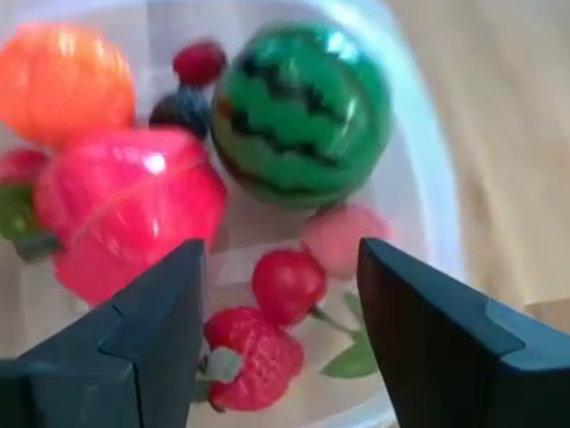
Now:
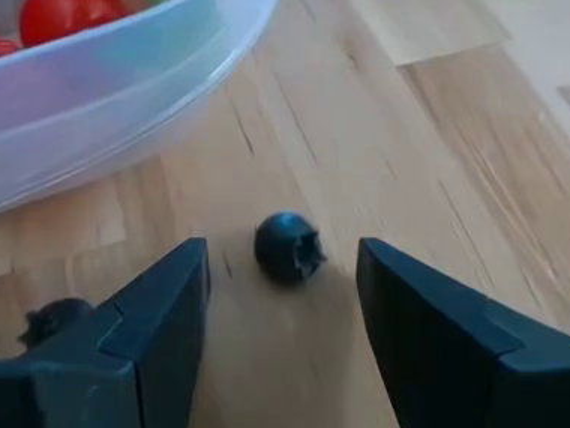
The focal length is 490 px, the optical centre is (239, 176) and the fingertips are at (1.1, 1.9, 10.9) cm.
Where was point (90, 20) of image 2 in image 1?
[308, 293]
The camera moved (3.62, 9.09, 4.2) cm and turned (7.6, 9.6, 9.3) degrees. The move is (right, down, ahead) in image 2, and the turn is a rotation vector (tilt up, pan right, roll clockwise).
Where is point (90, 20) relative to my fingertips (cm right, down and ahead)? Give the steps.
Match in image 1: (308, 293)
Lens distortion: small
Corrected for the turn = (308, 293) rotated by (-7.6, -9.6, -9.3) degrees = (251, 356)
Shift in y = 356 - 20 = 336 px
Pixels from centre = 356 - 176 = 180 px
Depth = (focal length * move down - pixels from centre * move ahead) / shift = (490 * 9.09 - 180 * 4.2) / 336 = (4454.1 - 756) / 336 = 3698.1 / 336 = 11.0 cm
Right of the camera = (x - centre x) * depth / focal length = (90 - 239) * 11.0 / 490 = -3.3 cm
Down from the camera = (y - centre y) * depth / focal length = (20 - 176) * 11.0 / 490 = -3.5 cm
Offset = (right, down, depth) - fingertips = (-3.3, -3.5, 11.0) - (1.1, 1.9, 10.9) = (-4.4, -5.4, 0.1) cm
Between the fingers? no
